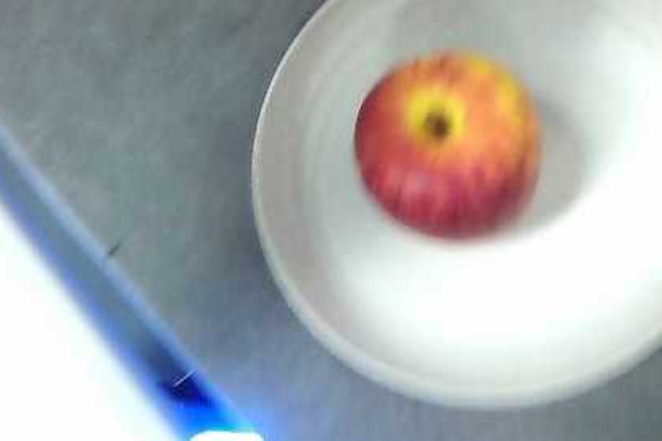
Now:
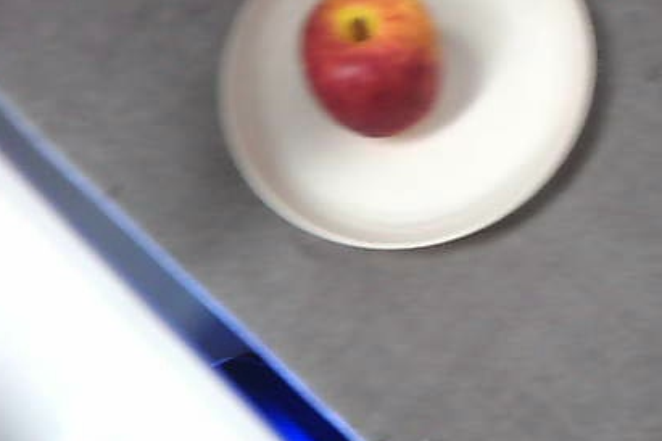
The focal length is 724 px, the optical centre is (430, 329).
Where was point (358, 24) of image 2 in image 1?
[436, 118]
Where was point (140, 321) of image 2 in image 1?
[134, 422]
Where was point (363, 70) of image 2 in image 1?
[436, 183]
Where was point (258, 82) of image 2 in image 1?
[301, 144]
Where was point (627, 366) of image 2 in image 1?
out of view
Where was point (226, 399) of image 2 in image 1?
out of view
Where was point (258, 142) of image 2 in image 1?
[294, 226]
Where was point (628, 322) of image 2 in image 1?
out of view
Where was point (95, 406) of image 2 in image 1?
out of view
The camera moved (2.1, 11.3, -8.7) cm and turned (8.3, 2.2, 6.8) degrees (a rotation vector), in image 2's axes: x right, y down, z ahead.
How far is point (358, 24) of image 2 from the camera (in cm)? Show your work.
Match in image 1: (436, 118)
Lens distortion: small
Without the rotation = (436, 118) rotated by (-8.3, -2.2, -6.8) degrees = (390, 230)
Parallax in y = 230 − 24 = 206 px
Pixels from centre = 230 − 329 = -99 px
Depth = (focal length × move down − pixels from centre × move ahead) / parallax = (724 × 11.3 − (-99) × (-8.7)) / 206 = (8181.2 − 861.3) / 206 = 7319.9 / 206 = 35.5 cm
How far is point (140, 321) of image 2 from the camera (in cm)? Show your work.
Match in image 1: (134, 422)
Lens distortion: small
Without the rotation = (134, 422) rotated by (-8.3, -2.2, -6.8) degrees = (111, 572)
Parallax in y = 572 − 321 = 251 px
Pixels from centre = 572 − 329 = 243 px
Depth = (focal length × move down − pixels from centre × move ahead) / parallax = (724 × 11.3 − 243 × (-8.7)) / 251 = (8181.2 − (-2114.1)) / 251 = 10295.3 / 251 = 41.0 cm
